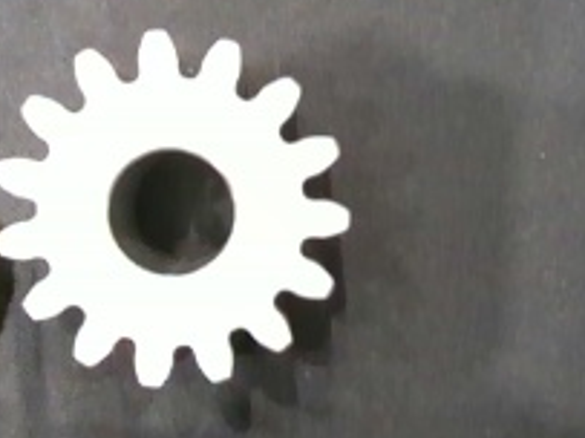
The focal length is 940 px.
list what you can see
A white toothed gear with a round center hole, lying on a dark grey surface.

The spot at pixel (180, 85) and the spot at pixel (384, 301): which one is nearer to the camera? Answer in JSON.
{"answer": "spot at pixel (180, 85)"}

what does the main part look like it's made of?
It looks like plastic, but it's too washed out by the light to be sure.

please estimate depth for the spot at pixel (243, 151)
In m, please. Round it. Answer in JSON.
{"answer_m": 0.11}

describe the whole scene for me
A single bright white gear with rounded teeth lies on the left side of a dark grey surface, with its left teeth reaching the edge of the frame. It has a large round hole through the middle and casts soft shadows to its right and below. The right side of the surface is empty.

Are the camera and the point at (174, 206) less than 0.08m apart? Answer in JSON.
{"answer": false}

